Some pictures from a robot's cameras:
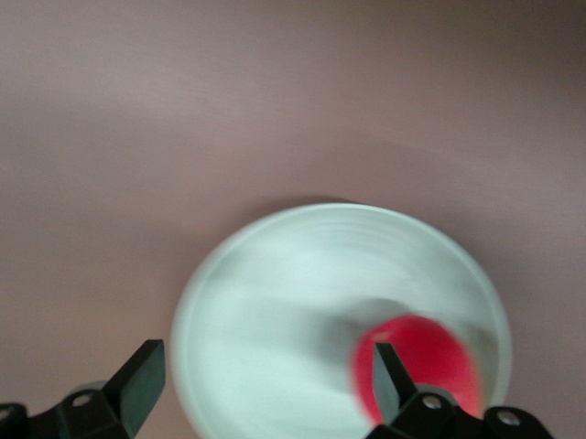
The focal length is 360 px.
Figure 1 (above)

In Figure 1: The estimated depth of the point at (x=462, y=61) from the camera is 9.0 inches.
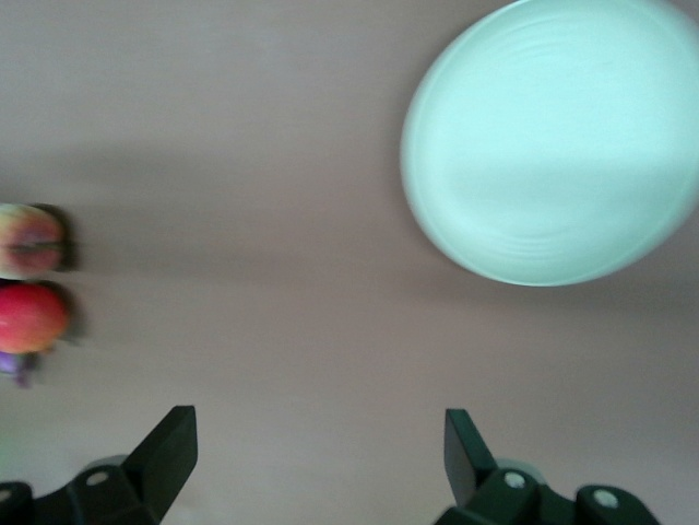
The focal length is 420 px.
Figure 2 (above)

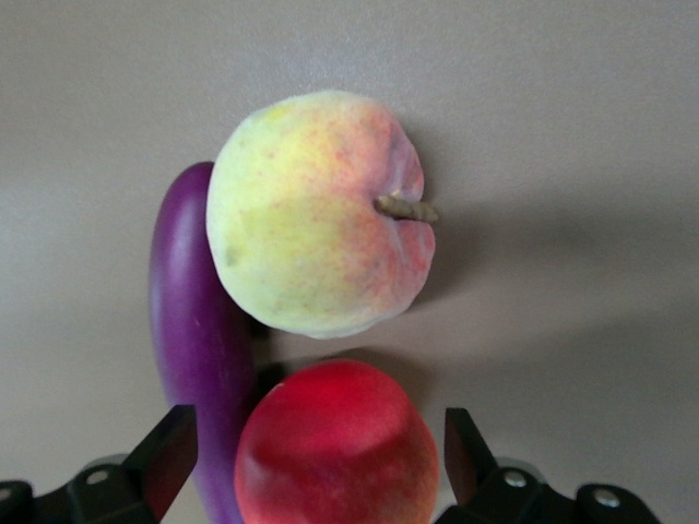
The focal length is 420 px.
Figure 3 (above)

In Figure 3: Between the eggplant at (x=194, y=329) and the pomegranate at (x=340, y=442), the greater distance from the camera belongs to the eggplant.
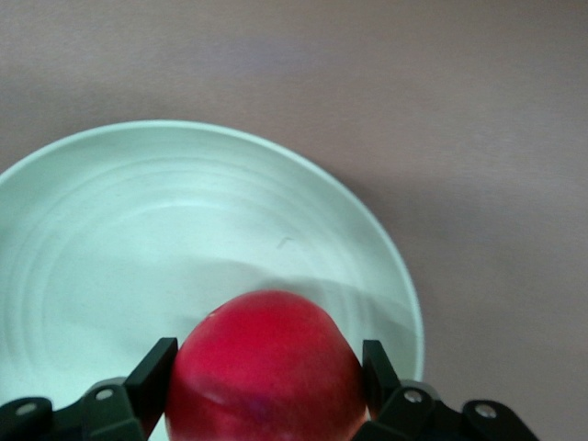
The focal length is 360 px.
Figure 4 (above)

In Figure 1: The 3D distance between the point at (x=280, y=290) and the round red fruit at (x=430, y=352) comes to 4.2 inches.
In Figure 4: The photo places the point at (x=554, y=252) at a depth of 7.3 inches.
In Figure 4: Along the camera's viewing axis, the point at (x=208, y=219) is 6.9 inches out.
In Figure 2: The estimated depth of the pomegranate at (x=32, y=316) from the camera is 18.0 inches.
